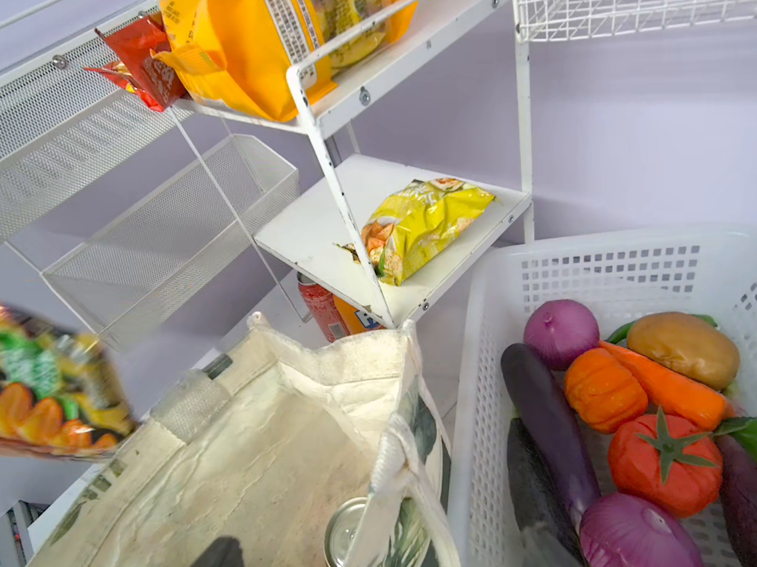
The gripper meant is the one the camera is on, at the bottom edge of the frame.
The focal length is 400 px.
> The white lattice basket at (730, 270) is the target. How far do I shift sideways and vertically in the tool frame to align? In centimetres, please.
34.0 centimetres right, 3.6 centimetres down.
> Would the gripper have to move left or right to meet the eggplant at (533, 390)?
Right.
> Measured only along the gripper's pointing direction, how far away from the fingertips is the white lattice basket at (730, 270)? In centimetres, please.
29.1 centimetres.
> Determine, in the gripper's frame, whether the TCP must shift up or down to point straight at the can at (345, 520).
Down.
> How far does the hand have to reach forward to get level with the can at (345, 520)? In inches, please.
5.7 inches.
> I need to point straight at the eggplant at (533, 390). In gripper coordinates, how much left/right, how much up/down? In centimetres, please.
15.4 centimetres right, 13.3 centimetres down.
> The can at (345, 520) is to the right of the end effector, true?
No.
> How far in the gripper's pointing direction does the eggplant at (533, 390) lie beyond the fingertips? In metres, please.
0.248 metres.
